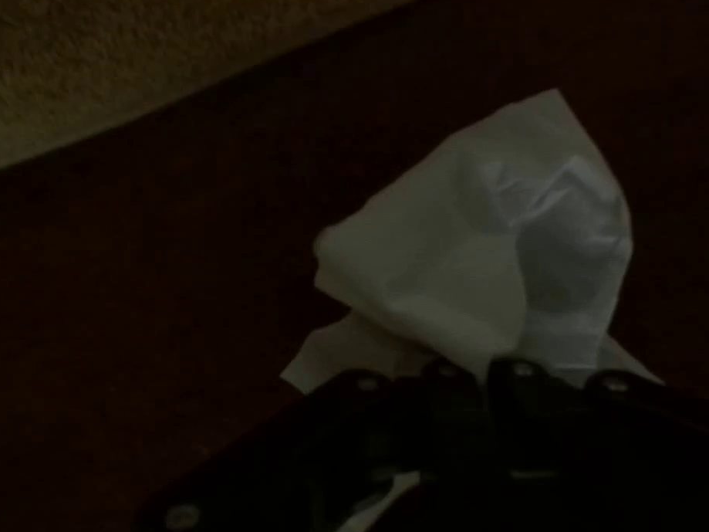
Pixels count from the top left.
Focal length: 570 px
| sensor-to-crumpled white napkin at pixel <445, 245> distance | 14.1 centimetres |
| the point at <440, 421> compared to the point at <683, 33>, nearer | the point at <440, 421> |
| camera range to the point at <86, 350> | 17.5 centimetres |
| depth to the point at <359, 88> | 16.2 centimetres |
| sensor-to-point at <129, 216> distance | 16.9 centimetres |
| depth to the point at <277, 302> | 17.1 centimetres |
